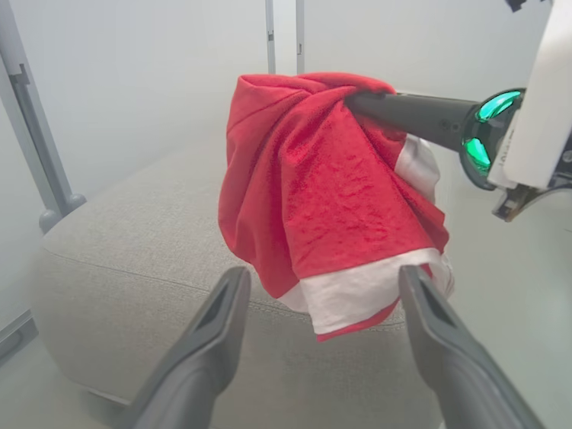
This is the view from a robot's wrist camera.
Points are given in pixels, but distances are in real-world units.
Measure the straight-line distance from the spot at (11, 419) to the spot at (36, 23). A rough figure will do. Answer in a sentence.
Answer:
In the real scene, the spot at (11, 419) and the spot at (36, 23) are separated by 0.71 metres, point to point.
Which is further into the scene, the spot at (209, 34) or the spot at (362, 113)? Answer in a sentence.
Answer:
Comparing the spot at (209, 34) with the spot at (362, 113), the object at greater depth is the spot at (209, 34).
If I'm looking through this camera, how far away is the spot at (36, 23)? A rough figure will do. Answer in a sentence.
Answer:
The camera sees the spot at (36, 23) at a depth of 0.74 metres.
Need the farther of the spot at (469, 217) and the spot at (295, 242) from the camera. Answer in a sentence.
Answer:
Looking at the spot at (469, 217) and the spot at (295, 242), the one further back is the spot at (469, 217).
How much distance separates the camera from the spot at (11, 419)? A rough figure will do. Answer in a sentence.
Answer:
The camera's distance to the spot at (11, 419) comes out to 0.65 metres.
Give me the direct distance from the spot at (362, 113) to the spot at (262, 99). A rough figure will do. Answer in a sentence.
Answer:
The distance of the spot at (362, 113) from the spot at (262, 99) is about 0.06 metres.
